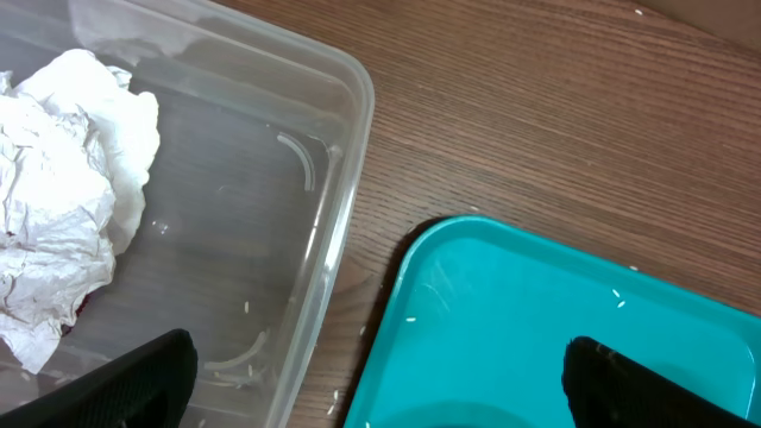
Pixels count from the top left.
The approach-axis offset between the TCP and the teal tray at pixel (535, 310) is 138 millimeters.
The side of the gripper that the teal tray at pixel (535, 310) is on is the right.
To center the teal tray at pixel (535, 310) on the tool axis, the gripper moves 106 millimeters right and 103 millimeters down.
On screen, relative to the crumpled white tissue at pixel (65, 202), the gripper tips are lower.
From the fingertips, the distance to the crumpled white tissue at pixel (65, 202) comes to 172 millimeters.
